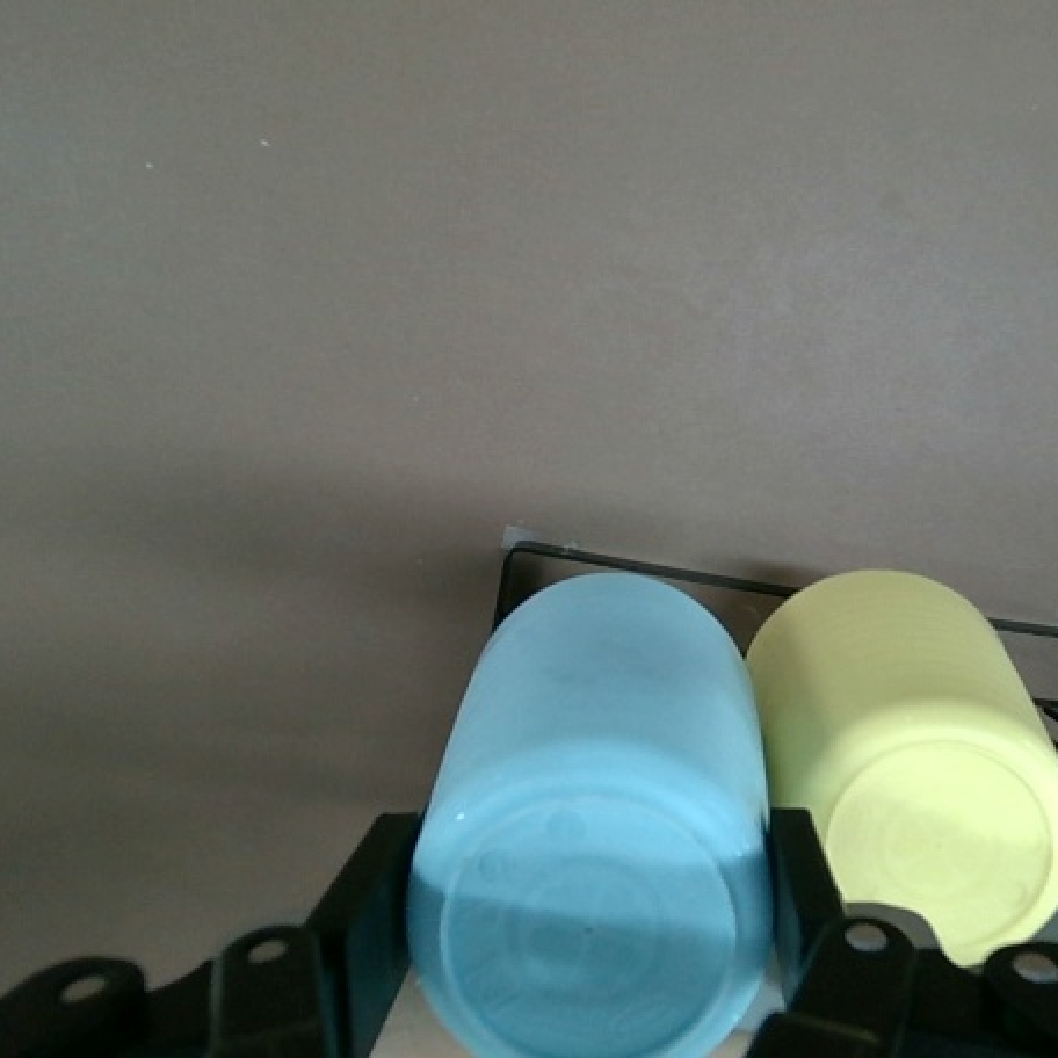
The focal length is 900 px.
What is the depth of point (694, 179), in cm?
31.6
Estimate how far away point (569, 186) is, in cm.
31.4
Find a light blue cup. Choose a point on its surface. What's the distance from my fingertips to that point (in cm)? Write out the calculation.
Where the fingertips would meet: at (595, 851), depth ~ 16.4 cm
Light blue cup: at (590, 908), depth ~ 13.5 cm
Forward = object depth - fingertip depth = 13.5 - 16.4 = -2.9 cm
Right of the fingertips ~ 0.1 cm
Down from the fingertips ~ -0.3 cm
Straight-line distance = sqrt(forward**2 + right**2 + down**2) = sqrt((-2.9)**2 + 0.1**2 + (-0.3)**2) = 2.9 cm
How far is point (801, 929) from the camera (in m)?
0.120
